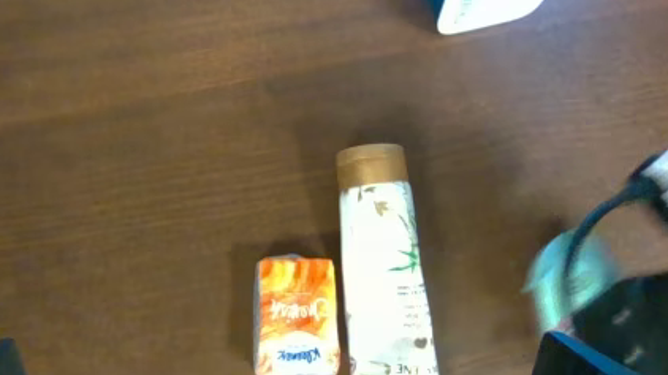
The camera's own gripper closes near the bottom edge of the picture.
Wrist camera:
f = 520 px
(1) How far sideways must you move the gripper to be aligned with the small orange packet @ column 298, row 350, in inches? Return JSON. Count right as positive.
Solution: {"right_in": 0.4}
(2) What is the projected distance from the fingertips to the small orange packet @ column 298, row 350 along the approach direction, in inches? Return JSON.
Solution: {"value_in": 7.1}
